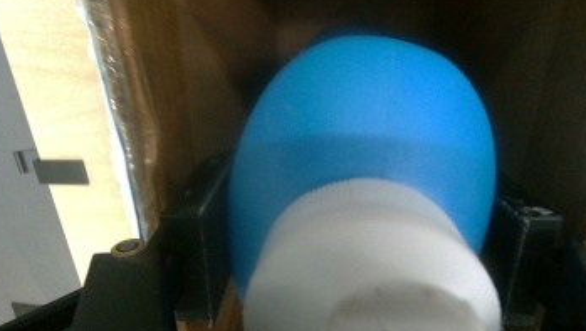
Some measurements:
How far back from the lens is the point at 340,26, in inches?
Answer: 8.4 inches.
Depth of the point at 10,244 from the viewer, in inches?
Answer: 46.9 inches.
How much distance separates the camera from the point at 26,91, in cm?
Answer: 28.0 centimeters.
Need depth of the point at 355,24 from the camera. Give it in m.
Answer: 0.213 meters.
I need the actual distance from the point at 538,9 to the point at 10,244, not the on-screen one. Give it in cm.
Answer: 149.6 centimeters.
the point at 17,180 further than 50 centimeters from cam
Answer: Yes.
